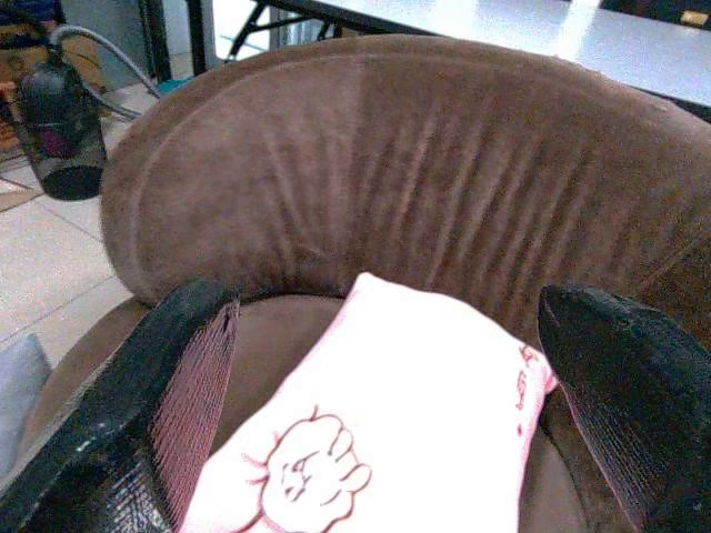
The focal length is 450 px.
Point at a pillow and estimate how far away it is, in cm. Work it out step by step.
Position in the image: (401, 426)
Opposite edges: (269, 401), (523, 470)
Size in the image = √((523 − 269)² + (470 − 401)²) = 263 px
Actual size ≈ 21.7 cm
Depth = focal length × actual size / size in the image = 450 × 21.7 / 263 = 37.1 cm
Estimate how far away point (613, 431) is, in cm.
7.6
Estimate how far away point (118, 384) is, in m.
0.061
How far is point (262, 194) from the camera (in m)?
0.568
